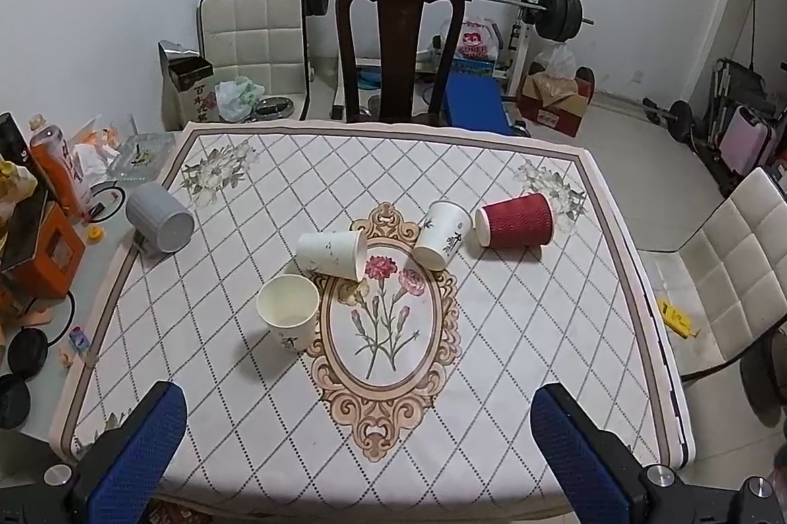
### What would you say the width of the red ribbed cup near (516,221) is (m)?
0.079 m.

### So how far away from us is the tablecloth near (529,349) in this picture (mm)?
537 mm.

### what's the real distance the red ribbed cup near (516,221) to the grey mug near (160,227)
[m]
0.537 m.

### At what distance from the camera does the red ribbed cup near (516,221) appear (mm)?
595 mm.

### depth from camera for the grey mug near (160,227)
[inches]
22.6 in.

